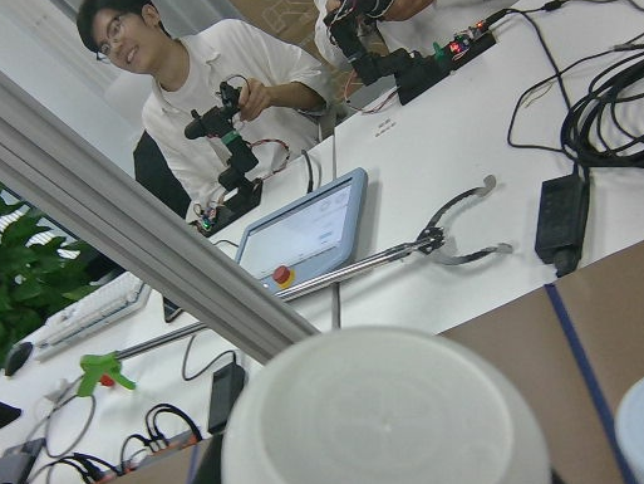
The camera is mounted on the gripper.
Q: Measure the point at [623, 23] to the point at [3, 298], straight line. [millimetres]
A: Straight line: 2795mm.
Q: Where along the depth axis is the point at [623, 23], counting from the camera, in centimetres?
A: Roughly 84cm from the viewpoint.
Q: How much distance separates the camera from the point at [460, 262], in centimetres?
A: Roughly 75cm from the viewpoint.
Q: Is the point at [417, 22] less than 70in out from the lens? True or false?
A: true
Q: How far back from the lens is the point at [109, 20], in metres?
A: About 1.30m.
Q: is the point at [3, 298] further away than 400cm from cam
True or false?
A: false
